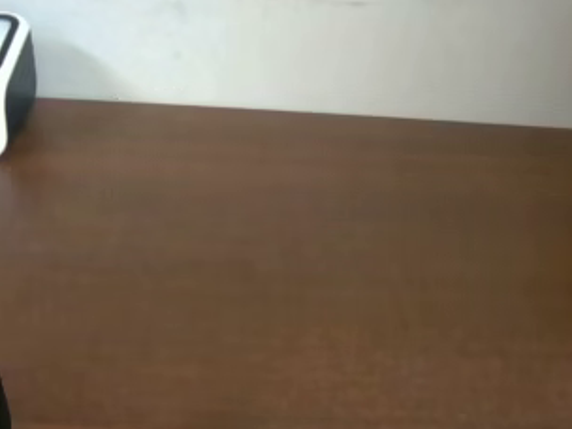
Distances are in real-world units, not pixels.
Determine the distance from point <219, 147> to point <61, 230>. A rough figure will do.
169 mm

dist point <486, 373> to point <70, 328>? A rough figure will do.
232 mm

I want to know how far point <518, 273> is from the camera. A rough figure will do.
419 mm

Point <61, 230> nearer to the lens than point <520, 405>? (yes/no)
no

